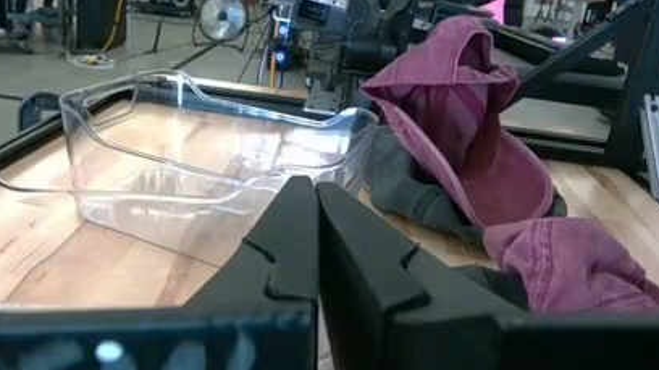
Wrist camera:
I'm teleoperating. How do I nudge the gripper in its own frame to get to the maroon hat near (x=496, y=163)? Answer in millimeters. right: 198, then down: 157, then forward: 347
